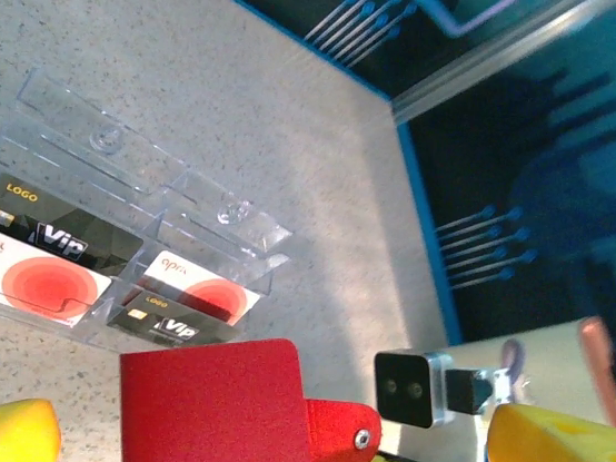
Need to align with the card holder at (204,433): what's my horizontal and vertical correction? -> Left 2.5 centimeters; down 5.4 centimeters
